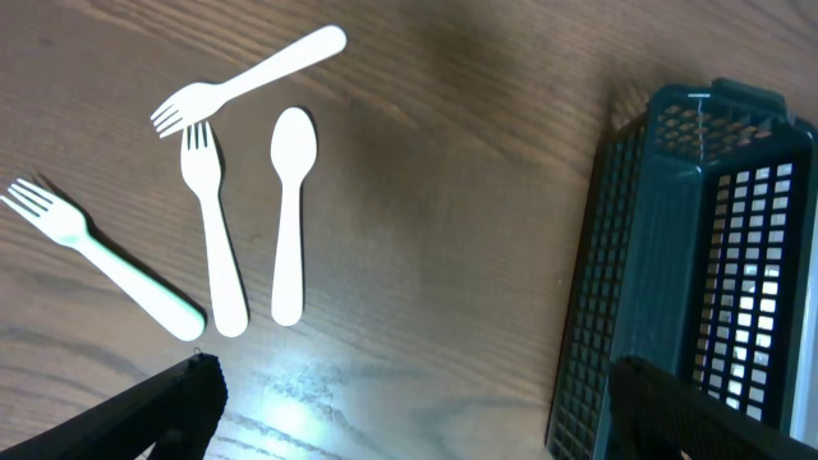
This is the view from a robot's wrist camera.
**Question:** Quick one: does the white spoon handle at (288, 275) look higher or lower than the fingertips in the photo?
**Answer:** Higher.

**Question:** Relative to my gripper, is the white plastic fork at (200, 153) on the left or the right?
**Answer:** left

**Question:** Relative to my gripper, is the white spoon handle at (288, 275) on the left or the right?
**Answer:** left

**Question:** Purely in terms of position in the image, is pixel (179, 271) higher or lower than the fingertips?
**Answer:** Higher.

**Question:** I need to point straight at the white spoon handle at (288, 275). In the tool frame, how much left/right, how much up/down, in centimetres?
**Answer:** left: 9.3, down: 9.6

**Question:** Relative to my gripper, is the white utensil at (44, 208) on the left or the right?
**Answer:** left

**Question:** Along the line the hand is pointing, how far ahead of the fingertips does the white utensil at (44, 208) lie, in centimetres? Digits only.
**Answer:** 19.9

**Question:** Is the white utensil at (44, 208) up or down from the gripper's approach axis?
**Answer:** down

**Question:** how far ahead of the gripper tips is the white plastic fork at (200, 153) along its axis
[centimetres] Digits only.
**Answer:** 23.1

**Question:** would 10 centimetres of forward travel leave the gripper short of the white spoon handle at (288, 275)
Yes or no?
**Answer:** Yes.

